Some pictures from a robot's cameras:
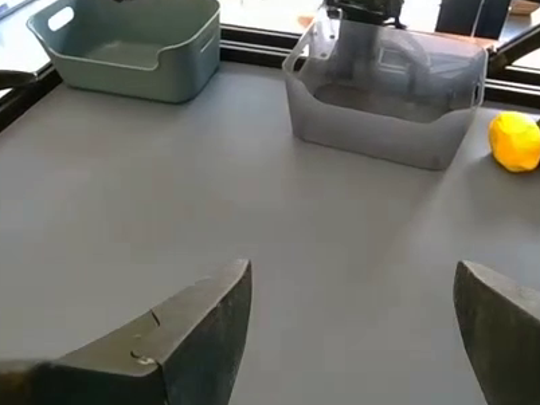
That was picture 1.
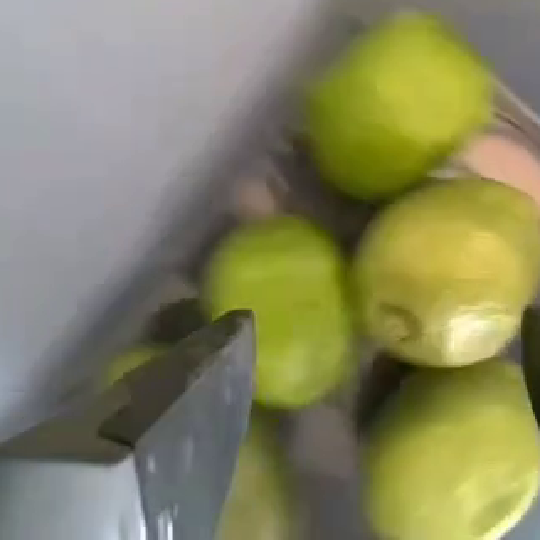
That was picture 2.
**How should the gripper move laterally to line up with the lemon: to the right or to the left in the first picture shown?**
Right.

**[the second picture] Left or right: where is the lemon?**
Right.

